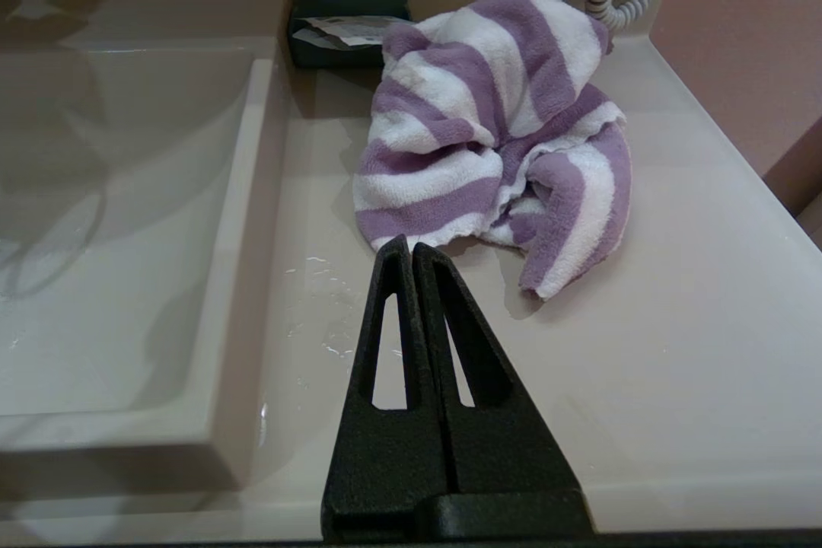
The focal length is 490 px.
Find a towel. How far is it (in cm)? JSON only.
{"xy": [497, 158], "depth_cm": 31.3}
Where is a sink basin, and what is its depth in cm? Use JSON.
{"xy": [71, 356], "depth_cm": 32.0}
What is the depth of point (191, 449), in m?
0.198
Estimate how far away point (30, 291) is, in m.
0.364
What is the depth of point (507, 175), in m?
0.322
